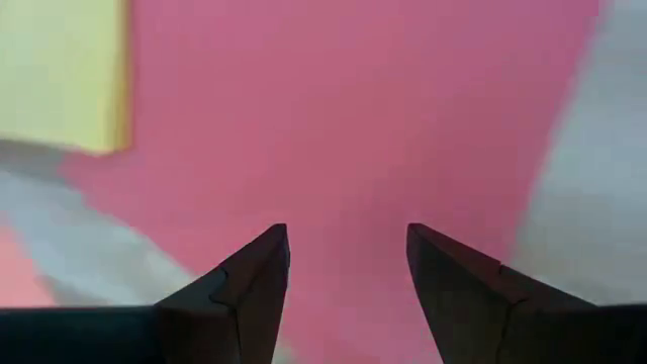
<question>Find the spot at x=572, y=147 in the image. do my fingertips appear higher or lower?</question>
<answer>lower</answer>
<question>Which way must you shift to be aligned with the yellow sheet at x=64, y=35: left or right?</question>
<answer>left</answer>
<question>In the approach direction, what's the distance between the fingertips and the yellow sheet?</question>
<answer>0.132 m</answer>
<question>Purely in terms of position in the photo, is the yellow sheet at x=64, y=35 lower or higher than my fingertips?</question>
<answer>higher</answer>
